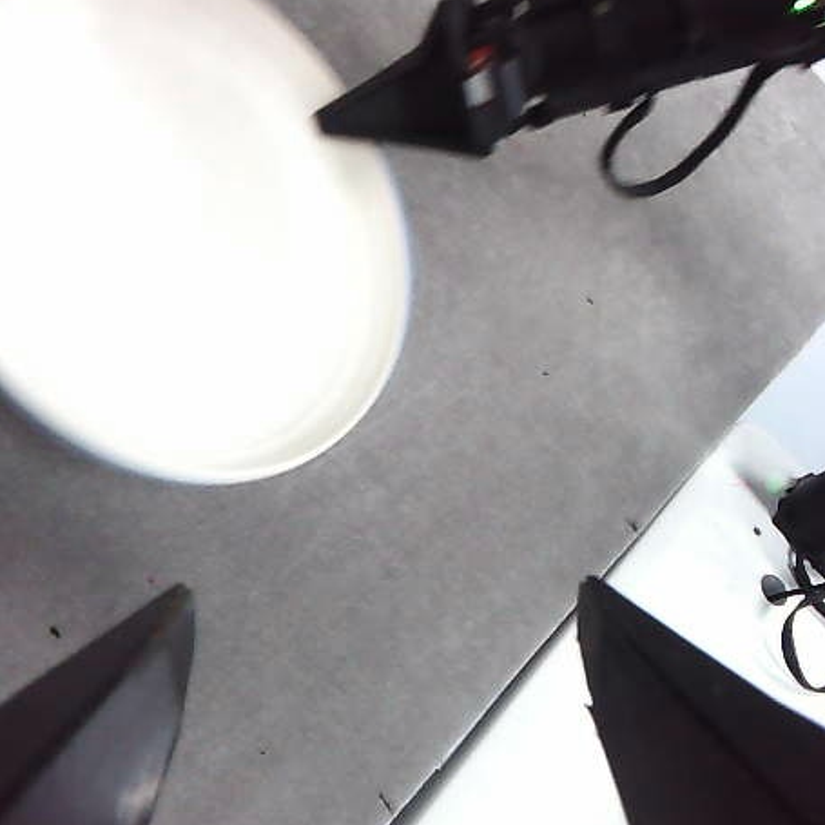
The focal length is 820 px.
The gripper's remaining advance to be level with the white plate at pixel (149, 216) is 24.0 centimetres.
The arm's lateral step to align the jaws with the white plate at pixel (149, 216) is 9.9 centimetres to the left.
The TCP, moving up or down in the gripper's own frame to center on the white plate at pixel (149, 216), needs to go 2.6 centimetres up.
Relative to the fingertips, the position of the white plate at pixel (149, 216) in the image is higher.
